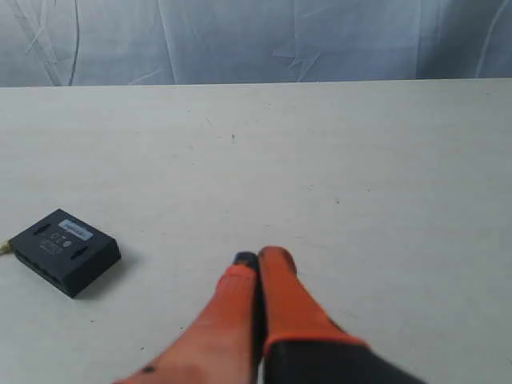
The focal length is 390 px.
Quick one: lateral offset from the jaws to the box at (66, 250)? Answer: left by 0.161m
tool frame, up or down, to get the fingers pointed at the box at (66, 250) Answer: down
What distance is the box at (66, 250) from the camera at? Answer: 0.340m
